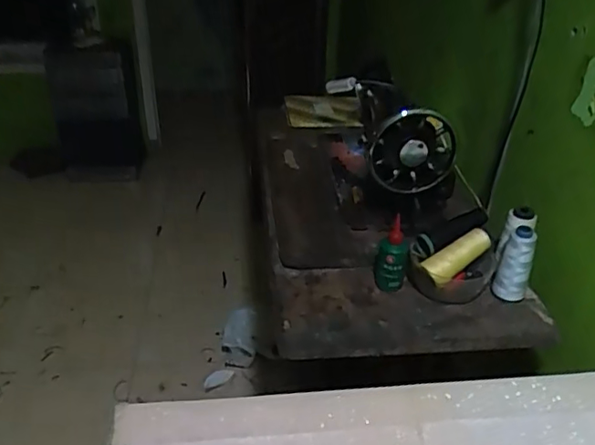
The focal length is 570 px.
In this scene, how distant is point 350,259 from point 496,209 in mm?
290

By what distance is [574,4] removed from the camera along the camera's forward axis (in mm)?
744

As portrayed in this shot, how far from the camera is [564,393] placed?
25.95 inches

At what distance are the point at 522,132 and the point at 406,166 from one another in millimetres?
202

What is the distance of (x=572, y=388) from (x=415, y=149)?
1.222 ft

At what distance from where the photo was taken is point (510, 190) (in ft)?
3.066

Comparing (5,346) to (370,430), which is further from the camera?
(5,346)

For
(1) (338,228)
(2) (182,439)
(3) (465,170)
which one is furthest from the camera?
(3) (465,170)

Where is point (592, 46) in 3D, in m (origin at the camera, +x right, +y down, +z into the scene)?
(0.378, -0.225, 0.727)

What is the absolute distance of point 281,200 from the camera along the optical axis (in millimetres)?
997

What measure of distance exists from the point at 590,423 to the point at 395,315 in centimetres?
26.5

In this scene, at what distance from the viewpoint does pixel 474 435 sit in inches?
24.47

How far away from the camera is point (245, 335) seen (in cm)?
160.1

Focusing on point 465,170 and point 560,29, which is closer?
point 560,29

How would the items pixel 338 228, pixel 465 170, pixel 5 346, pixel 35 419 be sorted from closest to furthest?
1. pixel 338 228
2. pixel 465 170
3. pixel 35 419
4. pixel 5 346

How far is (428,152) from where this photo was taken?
826 millimetres

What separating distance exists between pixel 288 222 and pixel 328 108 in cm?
47.8

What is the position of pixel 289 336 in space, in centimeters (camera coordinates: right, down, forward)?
(-1.1, 15.4, 77.0)

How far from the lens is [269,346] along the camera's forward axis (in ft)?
5.113

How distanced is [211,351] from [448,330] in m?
1.028

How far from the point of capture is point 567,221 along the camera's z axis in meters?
0.840

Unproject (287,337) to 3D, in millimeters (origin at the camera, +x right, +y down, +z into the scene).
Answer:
(-13, 157, 771)

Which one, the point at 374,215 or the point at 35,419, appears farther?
the point at 35,419
